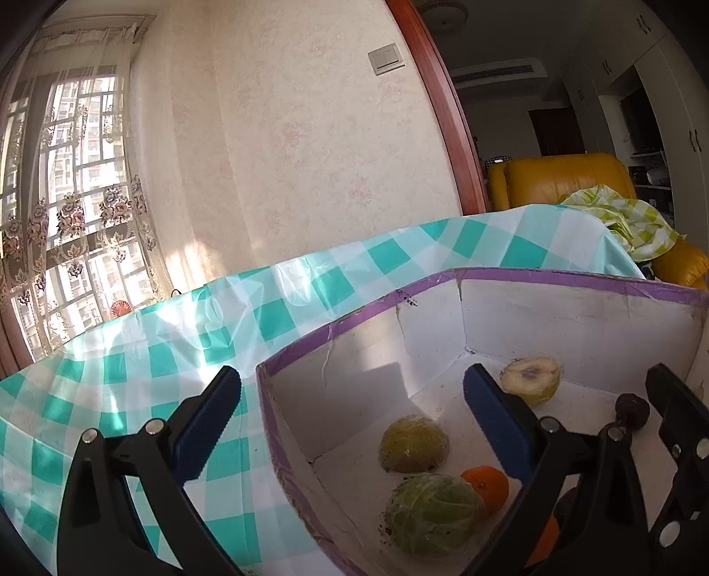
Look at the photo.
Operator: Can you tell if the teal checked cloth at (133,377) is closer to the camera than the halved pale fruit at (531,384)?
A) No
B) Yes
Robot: A) No
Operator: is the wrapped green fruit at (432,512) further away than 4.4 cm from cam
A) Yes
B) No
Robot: A) Yes
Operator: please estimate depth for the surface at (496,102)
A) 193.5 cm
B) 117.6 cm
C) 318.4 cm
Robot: C) 318.4 cm
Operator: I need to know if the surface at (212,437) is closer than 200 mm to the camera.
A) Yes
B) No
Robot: A) Yes
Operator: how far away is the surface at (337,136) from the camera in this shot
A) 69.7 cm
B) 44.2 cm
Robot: A) 69.7 cm
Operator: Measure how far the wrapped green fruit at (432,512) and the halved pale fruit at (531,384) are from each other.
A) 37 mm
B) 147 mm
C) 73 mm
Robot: B) 147 mm
